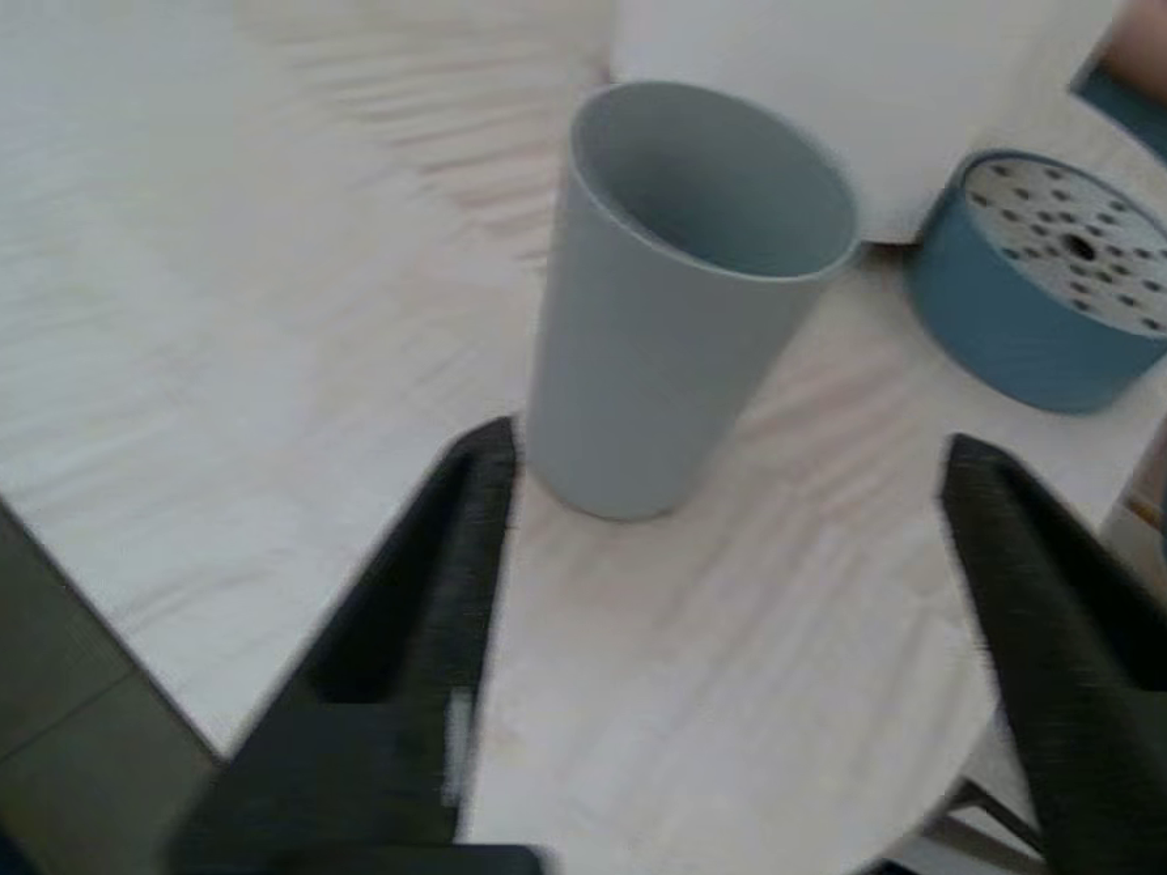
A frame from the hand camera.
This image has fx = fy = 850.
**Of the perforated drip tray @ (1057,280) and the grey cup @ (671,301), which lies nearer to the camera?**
It's the grey cup.

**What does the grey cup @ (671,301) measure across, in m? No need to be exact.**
It measures about 0.07 m.

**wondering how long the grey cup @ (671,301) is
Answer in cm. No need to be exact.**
My estimate is 13 cm.

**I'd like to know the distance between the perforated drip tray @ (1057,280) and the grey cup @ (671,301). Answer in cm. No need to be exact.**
My estimate is 22 cm.

